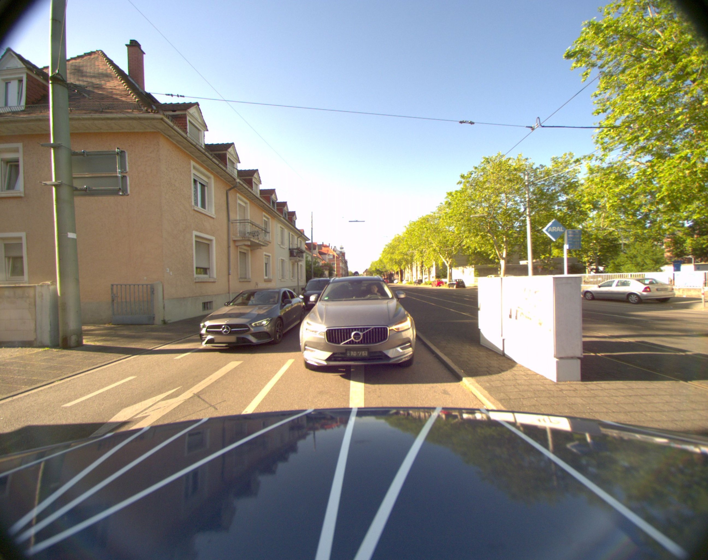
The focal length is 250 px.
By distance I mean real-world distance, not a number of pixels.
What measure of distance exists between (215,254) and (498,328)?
13.0 metres

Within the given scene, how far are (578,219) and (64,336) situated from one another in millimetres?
34813

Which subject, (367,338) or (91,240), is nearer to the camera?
(367,338)

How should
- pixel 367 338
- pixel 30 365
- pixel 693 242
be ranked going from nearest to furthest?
pixel 367 338 → pixel 30 365 → pixel 693 242

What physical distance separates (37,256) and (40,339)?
20.1 ft

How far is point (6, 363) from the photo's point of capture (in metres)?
5.17

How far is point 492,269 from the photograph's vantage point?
1714 inches

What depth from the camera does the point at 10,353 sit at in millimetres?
5790

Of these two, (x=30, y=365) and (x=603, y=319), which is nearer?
(x=30, y=365)

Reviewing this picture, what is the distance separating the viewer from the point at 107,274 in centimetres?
925

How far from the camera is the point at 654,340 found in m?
5.79

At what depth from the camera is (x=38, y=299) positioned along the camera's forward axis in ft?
18.9

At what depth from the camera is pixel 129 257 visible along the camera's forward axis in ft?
30.2

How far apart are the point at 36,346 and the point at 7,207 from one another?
775 centimetres

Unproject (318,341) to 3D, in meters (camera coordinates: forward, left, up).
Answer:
(3.66, 0.54, -0.87)

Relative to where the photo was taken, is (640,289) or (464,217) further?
(464,217)

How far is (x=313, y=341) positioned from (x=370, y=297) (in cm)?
251

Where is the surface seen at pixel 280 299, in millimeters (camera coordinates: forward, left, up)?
(7753, 2322, -503)

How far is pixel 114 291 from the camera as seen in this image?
363 inches

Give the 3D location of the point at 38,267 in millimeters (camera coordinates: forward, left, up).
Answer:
(9243, 11801, 550)

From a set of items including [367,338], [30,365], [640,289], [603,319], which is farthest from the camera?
[640,289]

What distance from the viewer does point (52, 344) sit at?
5901mm

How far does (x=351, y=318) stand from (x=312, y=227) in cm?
3630
